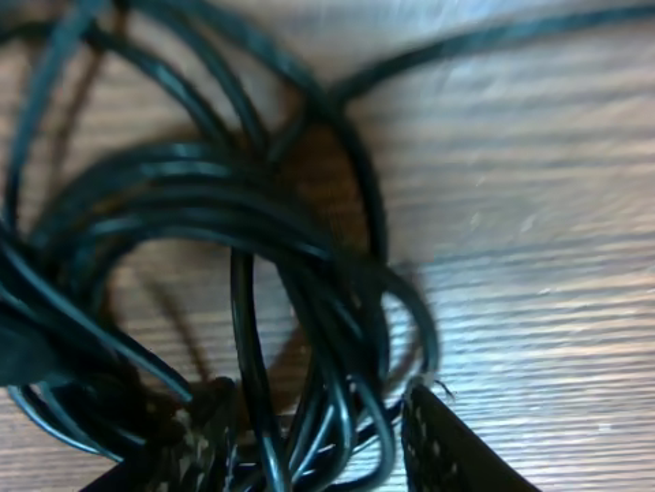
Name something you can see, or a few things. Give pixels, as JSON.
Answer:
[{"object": "cable coil", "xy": [231, 233]}]

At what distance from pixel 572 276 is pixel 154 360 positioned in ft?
0.371

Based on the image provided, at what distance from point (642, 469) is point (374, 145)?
12.8 centimetres

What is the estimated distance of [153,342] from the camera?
0.416 feet

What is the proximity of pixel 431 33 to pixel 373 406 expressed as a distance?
3.56 inches

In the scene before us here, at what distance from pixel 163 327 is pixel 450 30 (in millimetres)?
105

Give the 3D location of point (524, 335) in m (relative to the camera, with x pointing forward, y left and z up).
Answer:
(0.120, -0.054, -0.024)

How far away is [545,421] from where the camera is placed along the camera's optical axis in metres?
0.130

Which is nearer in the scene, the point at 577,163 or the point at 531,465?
the point at 577,163

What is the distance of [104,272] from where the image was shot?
0.116 meters

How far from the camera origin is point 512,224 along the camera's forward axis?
4.34 inches

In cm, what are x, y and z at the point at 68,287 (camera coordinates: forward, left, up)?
(11.0, 6.5, -1.0)

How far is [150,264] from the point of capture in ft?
0.389

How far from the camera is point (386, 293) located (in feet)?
0.384

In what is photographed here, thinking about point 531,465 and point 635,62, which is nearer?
point 635,62

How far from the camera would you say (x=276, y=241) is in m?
0.105

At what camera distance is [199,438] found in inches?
2.71
